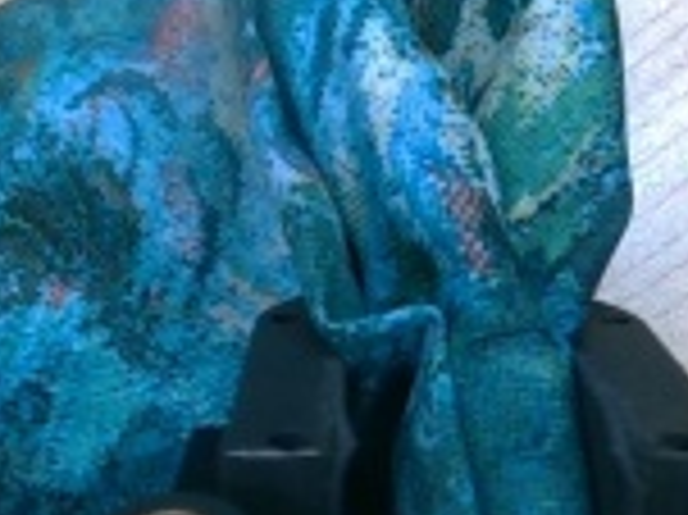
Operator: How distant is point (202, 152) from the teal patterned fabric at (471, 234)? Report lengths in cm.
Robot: 3.3
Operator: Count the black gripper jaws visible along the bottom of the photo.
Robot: There are two black gripper jaws.
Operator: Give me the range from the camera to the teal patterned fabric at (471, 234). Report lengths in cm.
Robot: 8.5
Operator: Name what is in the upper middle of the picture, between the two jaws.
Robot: It is a bunched-up piece of blue and green patterned cloth.
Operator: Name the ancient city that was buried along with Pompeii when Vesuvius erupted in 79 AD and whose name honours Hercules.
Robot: Herculaneum
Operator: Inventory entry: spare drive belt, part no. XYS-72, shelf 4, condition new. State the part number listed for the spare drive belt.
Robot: The part number is XYS-72.
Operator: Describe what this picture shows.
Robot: A close-up, slightly blurry view shows a blue-green mottled cloth gathered between two black gripper jaws, with a pale surface visible at the right.
